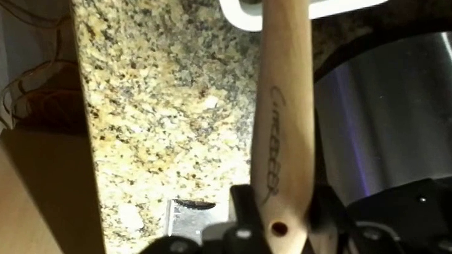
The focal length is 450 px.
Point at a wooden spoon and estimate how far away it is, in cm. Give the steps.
Pixel: (282, 156)
Opposite edges: (256, 108), (313, 109)
Span in the image = sqrt((313 - 256)**2 + (109 - 108)**2) = 57 px
True span ~ 2.1 cm
Distance from the camera = focal length * true span / span in the image = 450 * 2.1 / 57 = 16.6 cm
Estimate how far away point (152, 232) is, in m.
0.69
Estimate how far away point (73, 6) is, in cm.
39.1
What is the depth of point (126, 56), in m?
0.43
